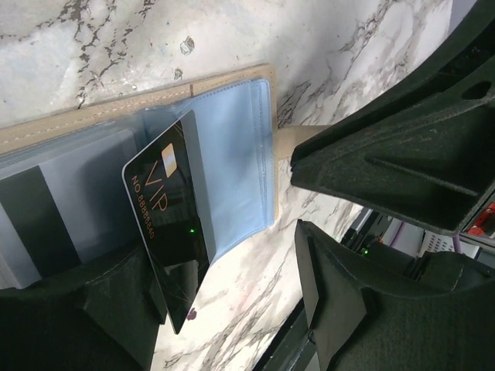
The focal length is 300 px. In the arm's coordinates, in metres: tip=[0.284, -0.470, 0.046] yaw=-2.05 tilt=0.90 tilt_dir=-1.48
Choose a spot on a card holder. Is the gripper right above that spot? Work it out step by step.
Card holder: at (232, 154)
Going straight down, the gripper lands at: (212, 215)
Error right in the image ~ 0.018 m
Error up in the image ~ 0.028 m
Image right, in the arm's axes = (cos(yaw), sin(yaw)) = (cos(-2.05), sin(-2.05)) = (-0.461, -0.887)
Image up, in the arm's axes = (-sin(yaw), cos(yaw)) = (0.887, -0.461)
Move = error right * image right + error up * image up = 0.018 * (-0.461, -0.887) + 0.028 * (0.887, -0.461) = (0.017, -0.029) m
Target = tip + move = (0.284, -0.470) + (0.017, -0.029) = (0.301, -0.499) m
Length of the move = sqrt(0.017**2 + (-0.029)**2) = 0.034 m
Lined up (within 0.02 m)? 0.034 >= 0.02, so no
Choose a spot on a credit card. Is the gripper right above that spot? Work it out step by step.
Credit card: at (174, 201)
Going straight down, the gripper lands at: (212, 215)
Error right in the image ~ -0.029 m
Error up in the image ~ 0.023 m
Image right, in the arm's axes = (cos(yaw), sin(yaw)) = (cos(-2.05), sin(-2.05)) = (-0.461, -0.887)
Image up, in the arm's axes = (-sin(yaw), cos(yaw)) = (0.887, -0.461)
Move = error right * image right + error up * image up = -0.029 * (-0.461, -0.887) + 0.023 * (0.887, -0.461) = (0.034, 0.015) m
Target = tip + move = (0.284, -0.470) + (0.034, 0.015) = (0.318, -0.455) m
Length of the move = sqrt(0.034**2 + 0.015**2) = 0.037 m
Lined up (within 0.02 m)? 0.037 >= 0.02, so no
